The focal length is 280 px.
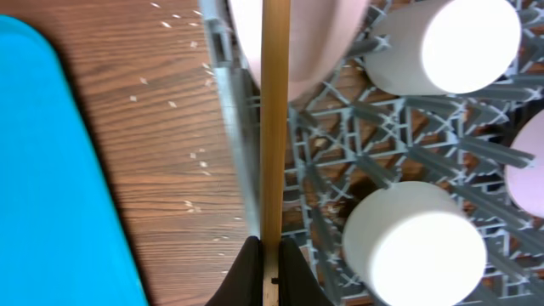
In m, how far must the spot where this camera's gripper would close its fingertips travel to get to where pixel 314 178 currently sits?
0.152

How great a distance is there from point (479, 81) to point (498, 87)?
69 millimetres

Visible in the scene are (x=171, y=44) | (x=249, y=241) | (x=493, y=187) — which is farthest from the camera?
(x=493, y=187)

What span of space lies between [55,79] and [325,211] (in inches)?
12.23

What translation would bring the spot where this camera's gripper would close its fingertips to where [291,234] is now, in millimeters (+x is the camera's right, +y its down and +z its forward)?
(24, 56, 210)

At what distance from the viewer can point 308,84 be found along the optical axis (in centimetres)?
18.0

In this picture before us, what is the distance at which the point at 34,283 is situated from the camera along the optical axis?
0.337 metres

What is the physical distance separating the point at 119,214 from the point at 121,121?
0.360 feet

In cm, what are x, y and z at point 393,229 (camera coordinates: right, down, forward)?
(10.0, 6.3, 22.0)

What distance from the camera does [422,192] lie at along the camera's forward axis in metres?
0.240

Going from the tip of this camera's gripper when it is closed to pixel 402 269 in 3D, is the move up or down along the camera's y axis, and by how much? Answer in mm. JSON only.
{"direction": "down", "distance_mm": 63}

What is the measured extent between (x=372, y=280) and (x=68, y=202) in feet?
1.079

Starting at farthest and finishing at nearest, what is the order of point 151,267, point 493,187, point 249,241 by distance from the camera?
point 151,267 → point 493,187 → point 249,241

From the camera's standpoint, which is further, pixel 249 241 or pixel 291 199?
pixel 291 199

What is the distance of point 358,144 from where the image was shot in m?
0.281

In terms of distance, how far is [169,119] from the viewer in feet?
0.948

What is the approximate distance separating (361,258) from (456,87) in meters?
0.153

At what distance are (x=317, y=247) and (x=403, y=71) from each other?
20.4 cm

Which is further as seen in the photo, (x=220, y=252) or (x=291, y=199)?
(x=220, y=252)

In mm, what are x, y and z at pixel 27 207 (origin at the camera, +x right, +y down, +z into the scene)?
(-275, 64, 311)

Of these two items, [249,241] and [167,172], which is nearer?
[249,241]

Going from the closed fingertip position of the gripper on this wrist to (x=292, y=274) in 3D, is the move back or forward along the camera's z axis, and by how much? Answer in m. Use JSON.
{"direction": "back", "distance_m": 0.027}

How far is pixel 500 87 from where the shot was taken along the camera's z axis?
213 mm

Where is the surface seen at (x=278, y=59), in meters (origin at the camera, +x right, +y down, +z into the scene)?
(0.002, -0.025, 0.073)

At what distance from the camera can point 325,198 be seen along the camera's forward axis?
210 millimetres

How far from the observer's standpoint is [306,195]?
30.2 cm

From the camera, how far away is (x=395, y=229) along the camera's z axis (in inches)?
8.64
